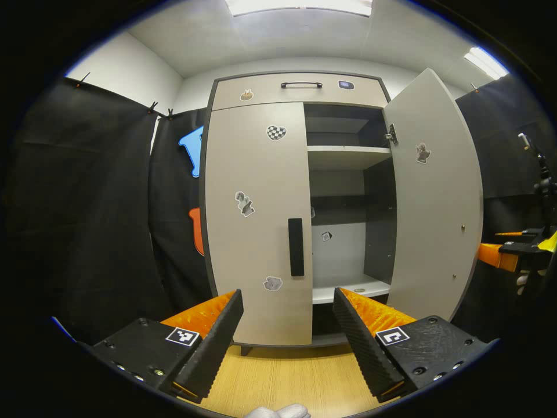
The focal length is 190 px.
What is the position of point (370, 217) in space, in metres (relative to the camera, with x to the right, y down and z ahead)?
(0.345, 0.035, 0.637)

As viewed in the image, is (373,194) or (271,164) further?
(373,194)

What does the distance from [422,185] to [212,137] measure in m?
0.525

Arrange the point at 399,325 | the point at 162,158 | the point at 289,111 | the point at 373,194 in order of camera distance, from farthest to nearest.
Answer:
the point at 162,158
the point at 373,194
the point at 289,111
the point at 399,325

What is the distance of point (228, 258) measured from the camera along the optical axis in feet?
1.461

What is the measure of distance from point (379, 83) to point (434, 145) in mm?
376

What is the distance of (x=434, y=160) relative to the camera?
0.252 meters

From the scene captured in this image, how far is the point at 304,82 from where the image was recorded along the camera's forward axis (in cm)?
41.9

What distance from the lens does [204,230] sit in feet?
1.457

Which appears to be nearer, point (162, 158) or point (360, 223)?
point (360, 223)

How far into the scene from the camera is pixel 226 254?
44.5 cm

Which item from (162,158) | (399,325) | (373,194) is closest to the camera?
(399,325)

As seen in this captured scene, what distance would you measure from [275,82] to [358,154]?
348 mm

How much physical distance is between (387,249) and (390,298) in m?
0.175

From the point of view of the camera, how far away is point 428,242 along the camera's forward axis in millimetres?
288

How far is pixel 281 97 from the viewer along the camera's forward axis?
431 millimetres

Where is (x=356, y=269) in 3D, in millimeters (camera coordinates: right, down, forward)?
(330, 295, 703)

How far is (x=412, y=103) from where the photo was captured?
26.9 centimetres

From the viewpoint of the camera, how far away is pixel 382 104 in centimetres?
40.8

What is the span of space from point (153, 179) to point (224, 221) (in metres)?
0.814

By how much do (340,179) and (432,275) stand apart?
527mm

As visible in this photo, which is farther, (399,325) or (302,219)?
(302,219)

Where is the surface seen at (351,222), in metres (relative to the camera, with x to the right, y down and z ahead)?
(0.290, 0.062, 0.698)
